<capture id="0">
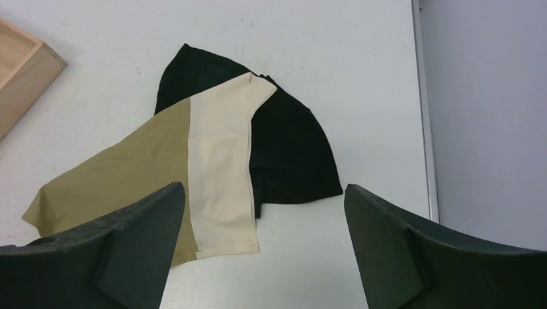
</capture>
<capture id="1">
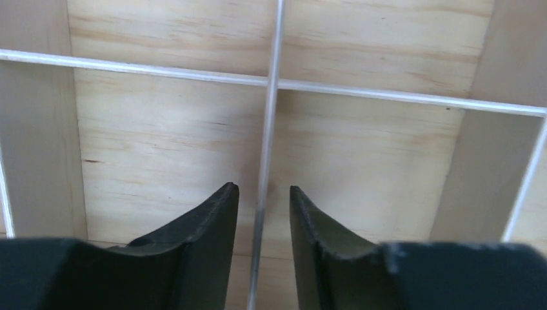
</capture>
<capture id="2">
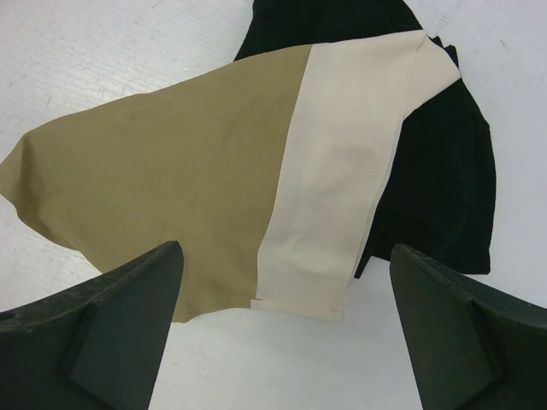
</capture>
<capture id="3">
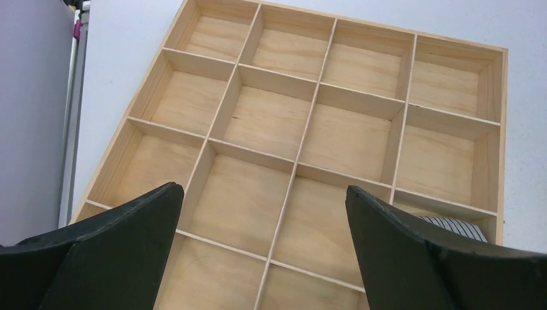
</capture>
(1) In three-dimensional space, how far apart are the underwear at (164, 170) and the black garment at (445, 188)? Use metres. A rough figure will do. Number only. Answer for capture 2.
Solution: 0.21
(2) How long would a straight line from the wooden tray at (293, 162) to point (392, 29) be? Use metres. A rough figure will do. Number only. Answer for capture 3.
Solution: 0.23
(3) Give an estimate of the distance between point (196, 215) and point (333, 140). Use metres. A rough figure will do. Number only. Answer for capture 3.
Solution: 0.20
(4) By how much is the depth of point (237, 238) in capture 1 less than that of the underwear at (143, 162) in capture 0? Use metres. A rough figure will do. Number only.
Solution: 0.16
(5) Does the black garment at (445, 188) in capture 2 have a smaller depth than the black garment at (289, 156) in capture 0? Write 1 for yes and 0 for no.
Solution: 1
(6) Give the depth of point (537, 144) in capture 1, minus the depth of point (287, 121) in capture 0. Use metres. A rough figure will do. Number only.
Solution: -0.26
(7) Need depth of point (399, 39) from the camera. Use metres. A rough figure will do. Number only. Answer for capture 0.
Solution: 0.45
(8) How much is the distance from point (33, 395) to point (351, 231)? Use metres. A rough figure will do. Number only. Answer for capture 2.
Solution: 0.23
